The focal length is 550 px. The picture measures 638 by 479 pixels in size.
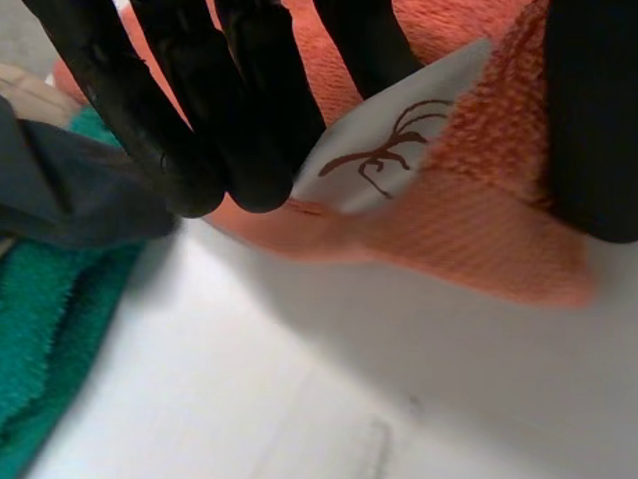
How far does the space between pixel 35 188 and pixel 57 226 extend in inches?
0.53

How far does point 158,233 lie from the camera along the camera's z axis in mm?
206

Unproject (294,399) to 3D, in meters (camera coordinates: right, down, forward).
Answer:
(-0.007, 0.043, 0.149)

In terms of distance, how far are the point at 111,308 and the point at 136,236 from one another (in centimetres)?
3.9

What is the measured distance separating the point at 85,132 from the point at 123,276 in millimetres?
89

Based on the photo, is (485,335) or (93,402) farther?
(93,402)

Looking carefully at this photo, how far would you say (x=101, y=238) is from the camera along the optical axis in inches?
7.25

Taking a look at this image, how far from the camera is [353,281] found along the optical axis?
15.1 cm

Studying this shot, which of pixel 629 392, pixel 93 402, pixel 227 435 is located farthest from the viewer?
pixel 93 402

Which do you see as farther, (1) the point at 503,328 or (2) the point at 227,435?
(2) the point at 227,435

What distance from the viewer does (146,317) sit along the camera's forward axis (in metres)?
0.205

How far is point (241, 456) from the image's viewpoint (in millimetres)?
152

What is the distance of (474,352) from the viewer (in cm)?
12.3

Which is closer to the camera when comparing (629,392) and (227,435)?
(629,392)

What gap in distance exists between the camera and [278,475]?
0.142 m

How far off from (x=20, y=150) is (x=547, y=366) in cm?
16.5

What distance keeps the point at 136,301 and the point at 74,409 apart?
0.153 ft

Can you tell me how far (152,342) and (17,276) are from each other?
0.171 ft

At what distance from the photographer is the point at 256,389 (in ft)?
0.519

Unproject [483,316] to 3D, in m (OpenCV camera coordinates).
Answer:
(0.038, 0.018, 0.125)

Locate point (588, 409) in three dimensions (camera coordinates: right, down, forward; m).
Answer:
(0.053, 0.033, 0.107)

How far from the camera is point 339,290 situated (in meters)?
0.152

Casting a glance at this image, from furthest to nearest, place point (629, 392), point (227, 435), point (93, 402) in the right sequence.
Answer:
point (93, 402) → point (227, 435) → point (629, 392)
